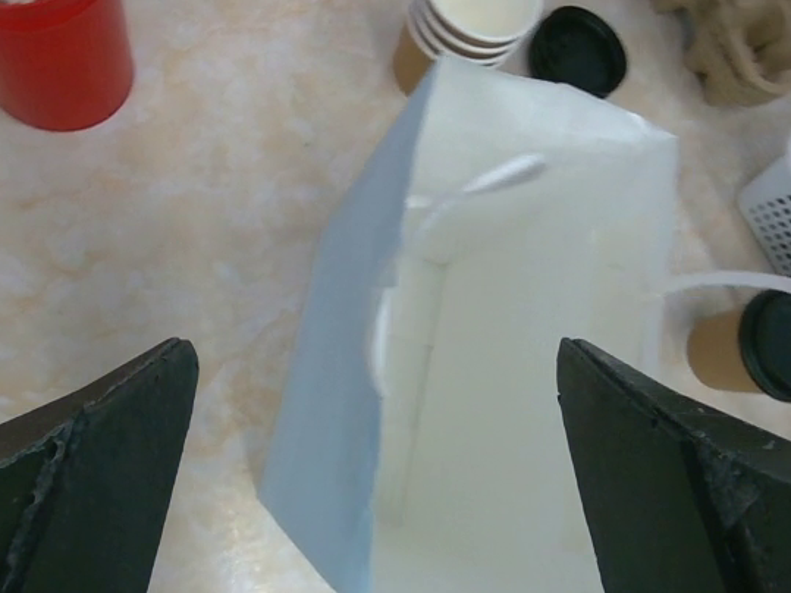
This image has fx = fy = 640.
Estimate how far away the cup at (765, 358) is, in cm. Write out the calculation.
True span ≈ 7.7 cm
Edges: (743, 307), (785, 401)
Span in the image = √((785 - 743)² + (401 - 307)²) = 103 px
Depth = focal length × true span / span in the image = 640 × 7.7 / 103 = 47.8 cm
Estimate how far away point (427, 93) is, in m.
0.255
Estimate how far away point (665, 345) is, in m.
0.565
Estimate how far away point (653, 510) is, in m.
0.097
